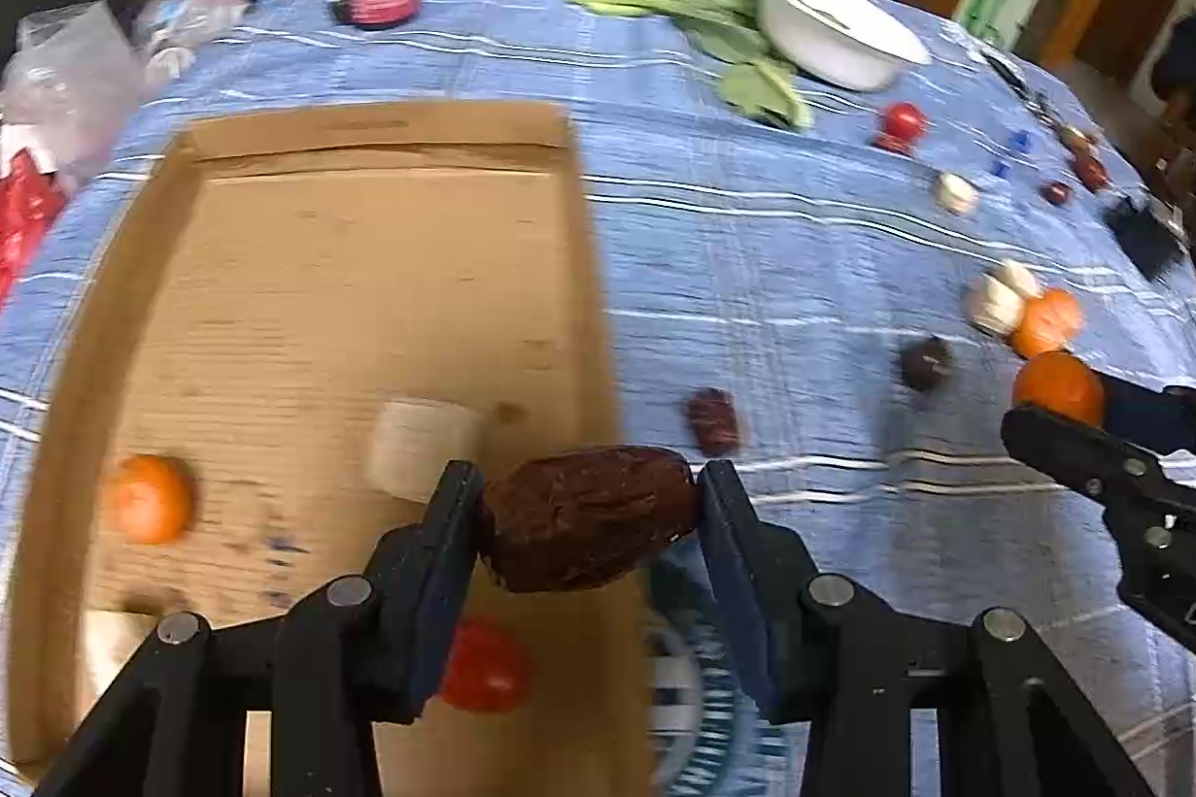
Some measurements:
Starting your eye at the dark brown wrinkled fruit at pixel (580, 517) in the image and moving it to the bright orange at pixel (1055, 378), does your gaze move left or right? right
Should a person facing the camera turn right to look at the bright orange at pixel (1055, 378)? no
Which border of the image, right or left, is farther from the shallow cardboard box at pixel (304, 268)? right
